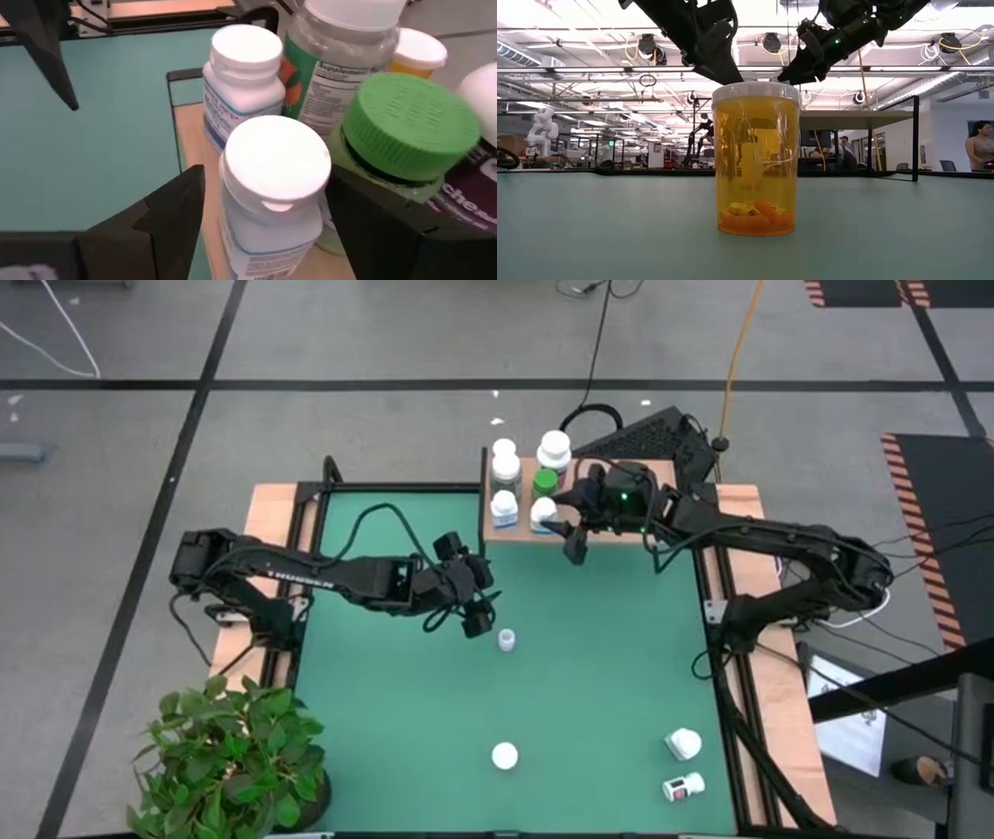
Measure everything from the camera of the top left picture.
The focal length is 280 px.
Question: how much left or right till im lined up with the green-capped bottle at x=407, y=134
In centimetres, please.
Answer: Estimate: 4.8 centimeters to the right.

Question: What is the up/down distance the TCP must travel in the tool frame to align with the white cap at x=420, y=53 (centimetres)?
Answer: The white cap at x=420, y=53 is 3.7 centimeters up.

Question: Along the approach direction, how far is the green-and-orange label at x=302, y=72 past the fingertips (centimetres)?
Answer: Something like 6.3 centimeters.

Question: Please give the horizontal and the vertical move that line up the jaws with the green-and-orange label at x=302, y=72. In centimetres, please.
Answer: Slide 2.6 centimeters to the right and 3.0 centimeters up.

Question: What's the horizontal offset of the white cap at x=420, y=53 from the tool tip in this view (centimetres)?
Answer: Should be 11.6 centimeters to the right.

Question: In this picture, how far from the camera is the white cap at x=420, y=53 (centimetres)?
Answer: Roughly 19.0 centimeters.

